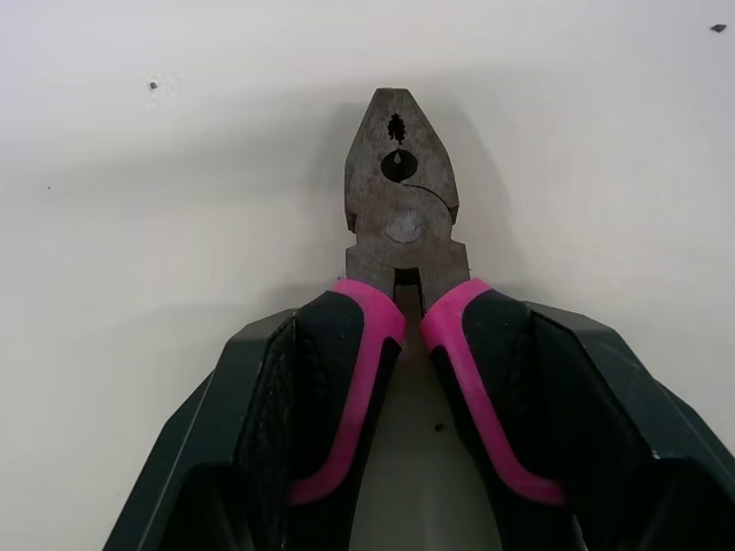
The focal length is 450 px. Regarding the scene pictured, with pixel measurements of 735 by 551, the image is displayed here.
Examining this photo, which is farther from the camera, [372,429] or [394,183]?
[394,183]

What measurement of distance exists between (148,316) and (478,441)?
7.9 cm

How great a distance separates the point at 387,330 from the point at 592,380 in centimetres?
3.4

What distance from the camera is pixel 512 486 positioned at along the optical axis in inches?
2.70

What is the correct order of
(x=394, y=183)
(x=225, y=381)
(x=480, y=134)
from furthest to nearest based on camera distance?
1. (x=480, y=134)
2. (x=394, y=183)
3. (x=225, y=381)

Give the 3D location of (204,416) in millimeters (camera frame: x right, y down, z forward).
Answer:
(-22, 18, 60)

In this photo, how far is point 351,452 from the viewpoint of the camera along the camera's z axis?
7.1 cm

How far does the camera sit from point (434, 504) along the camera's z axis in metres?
0.084

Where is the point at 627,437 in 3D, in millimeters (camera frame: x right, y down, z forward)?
(33, 21, 57)

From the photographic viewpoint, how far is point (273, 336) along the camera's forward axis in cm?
7.1

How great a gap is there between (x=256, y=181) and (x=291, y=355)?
61 millimetres

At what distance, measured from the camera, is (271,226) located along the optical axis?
116 mm

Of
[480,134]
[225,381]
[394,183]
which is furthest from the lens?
[480,134]

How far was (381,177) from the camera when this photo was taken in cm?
10.0

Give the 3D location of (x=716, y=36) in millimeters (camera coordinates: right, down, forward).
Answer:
(102, -71, 132)

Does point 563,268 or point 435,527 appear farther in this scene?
point 563,268

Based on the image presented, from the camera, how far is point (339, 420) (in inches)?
2.85

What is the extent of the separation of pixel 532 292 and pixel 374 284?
4.2cm

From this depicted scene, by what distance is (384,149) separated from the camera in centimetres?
10.3

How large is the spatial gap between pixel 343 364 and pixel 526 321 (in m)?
0.033

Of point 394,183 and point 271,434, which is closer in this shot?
point 271,434

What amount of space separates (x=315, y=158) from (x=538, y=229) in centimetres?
6.1

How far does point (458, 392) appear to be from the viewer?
0.076 metres
